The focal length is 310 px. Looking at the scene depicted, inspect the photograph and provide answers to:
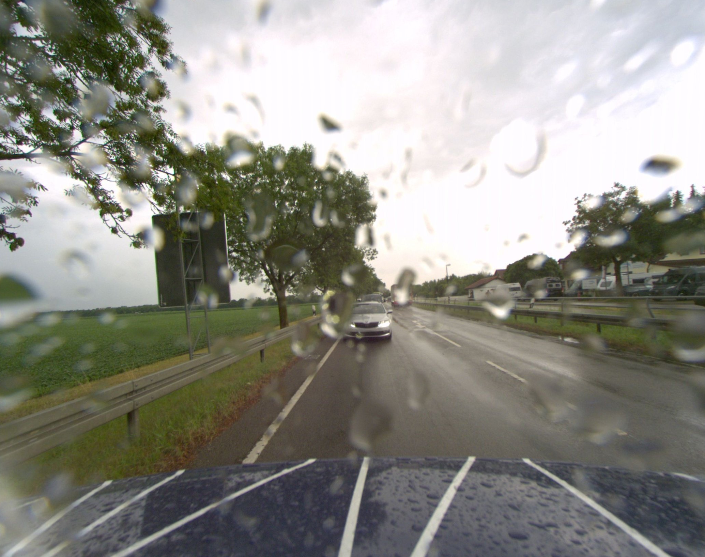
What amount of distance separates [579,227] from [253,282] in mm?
29311

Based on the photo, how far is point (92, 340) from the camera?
30.4 metres

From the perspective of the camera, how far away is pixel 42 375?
14.0 meters

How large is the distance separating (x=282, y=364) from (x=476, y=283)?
212 feet

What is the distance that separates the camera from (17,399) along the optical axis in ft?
34.8

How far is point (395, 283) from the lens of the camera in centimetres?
4170

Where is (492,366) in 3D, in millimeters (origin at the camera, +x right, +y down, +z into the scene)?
(3205, 2017, 6784)

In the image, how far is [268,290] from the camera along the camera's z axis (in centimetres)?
2577

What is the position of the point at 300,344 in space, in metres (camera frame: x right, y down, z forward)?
(-1.84, 2.37, 11.00)

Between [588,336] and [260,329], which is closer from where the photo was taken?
[588,336]

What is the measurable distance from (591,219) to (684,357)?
932 inches

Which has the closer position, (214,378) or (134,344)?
(214,378)

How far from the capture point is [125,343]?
2517cm

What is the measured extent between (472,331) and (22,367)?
908 inches

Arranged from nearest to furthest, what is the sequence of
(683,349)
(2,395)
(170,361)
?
(683,349)
(2,395)
(170,361)

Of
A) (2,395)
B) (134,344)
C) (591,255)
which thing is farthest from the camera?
(591,255)

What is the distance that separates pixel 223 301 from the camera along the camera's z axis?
838cm

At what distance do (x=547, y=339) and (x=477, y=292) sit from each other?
56793 mm

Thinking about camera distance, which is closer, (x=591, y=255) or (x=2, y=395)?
(x=2, y=395)

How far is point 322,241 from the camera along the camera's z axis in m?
24.1

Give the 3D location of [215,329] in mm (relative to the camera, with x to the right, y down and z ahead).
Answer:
(-14086, 5411, 32655)

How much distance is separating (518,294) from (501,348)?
39461 mm

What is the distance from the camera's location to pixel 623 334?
9.81 m
